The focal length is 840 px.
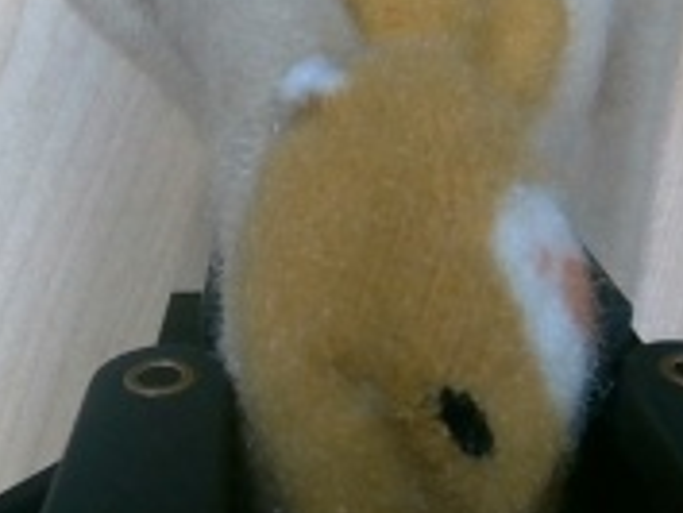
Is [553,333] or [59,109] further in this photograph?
[59,109]

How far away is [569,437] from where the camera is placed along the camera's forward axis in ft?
0.25

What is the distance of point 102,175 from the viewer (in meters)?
0.17

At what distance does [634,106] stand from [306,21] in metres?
0.12

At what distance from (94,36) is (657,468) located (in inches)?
5.77

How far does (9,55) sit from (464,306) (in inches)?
5.43

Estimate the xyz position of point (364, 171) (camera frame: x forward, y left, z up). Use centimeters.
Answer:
(7.2, -0.2, 0.7)

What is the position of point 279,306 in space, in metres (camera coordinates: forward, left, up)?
(0.071, 0.005, -0.004)

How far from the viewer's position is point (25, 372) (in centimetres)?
16.0

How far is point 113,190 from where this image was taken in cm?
16.8

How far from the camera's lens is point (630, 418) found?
7.4 cm

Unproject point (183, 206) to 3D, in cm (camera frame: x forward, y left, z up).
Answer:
(16.8, 3.2, 1.0)

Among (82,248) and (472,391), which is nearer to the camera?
(472,391)

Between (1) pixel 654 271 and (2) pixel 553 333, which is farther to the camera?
(1) pixel 654 271

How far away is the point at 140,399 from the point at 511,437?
0.03 m

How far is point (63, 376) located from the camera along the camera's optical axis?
6.30 inches

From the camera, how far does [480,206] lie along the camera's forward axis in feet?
0.24

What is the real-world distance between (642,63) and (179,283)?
0.347ft

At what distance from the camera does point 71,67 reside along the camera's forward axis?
6.82 inches

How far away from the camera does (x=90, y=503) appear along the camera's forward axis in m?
0.06
